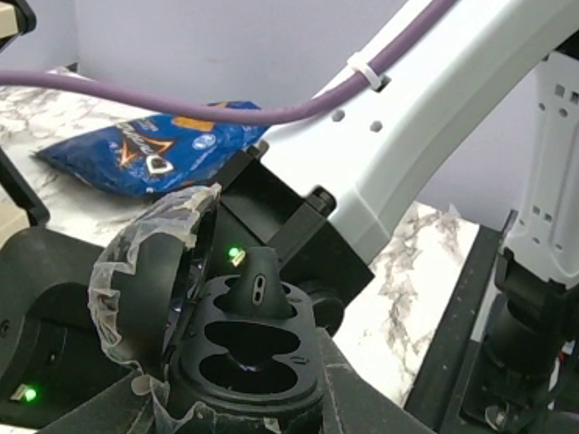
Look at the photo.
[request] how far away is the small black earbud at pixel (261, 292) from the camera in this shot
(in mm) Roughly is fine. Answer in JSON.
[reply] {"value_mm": 116}
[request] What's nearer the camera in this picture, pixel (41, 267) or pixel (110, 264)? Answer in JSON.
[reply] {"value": "pixel (110, 264)"}
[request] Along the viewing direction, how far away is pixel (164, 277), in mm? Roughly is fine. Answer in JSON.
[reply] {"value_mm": 78}
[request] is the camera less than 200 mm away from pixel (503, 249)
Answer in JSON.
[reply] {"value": false}
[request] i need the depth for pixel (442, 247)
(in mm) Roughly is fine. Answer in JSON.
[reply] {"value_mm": 752}
